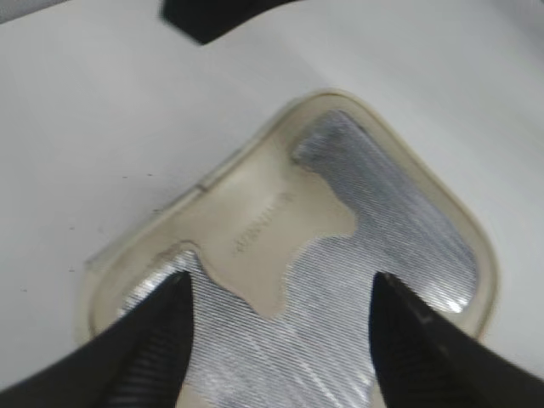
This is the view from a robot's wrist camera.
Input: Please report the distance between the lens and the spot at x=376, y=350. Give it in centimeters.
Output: 11.3 centimeters.
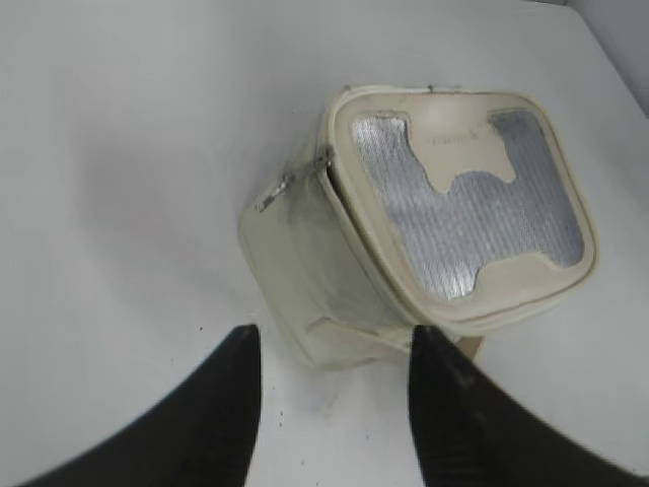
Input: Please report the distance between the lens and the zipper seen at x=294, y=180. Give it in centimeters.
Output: 27.7 centimeters.
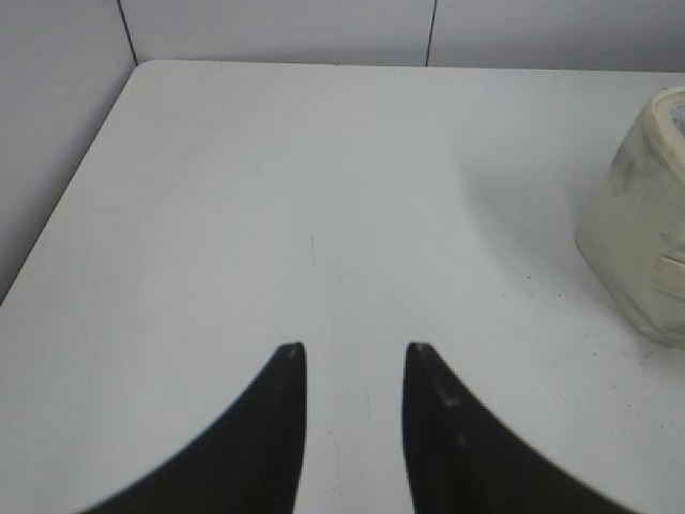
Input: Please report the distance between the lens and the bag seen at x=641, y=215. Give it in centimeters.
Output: 37.9 centimeters.
